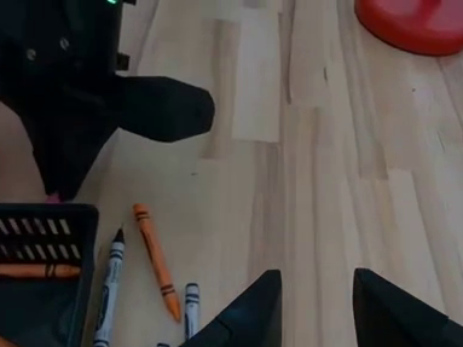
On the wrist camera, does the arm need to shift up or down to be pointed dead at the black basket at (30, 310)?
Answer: down
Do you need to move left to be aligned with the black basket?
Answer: yes
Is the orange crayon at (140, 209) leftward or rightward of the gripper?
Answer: left
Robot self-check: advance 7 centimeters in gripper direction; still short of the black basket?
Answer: yes
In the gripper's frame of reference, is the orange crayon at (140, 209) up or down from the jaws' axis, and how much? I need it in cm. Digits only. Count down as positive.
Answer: 3.7
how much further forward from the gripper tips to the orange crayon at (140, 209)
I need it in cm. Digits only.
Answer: 17.1
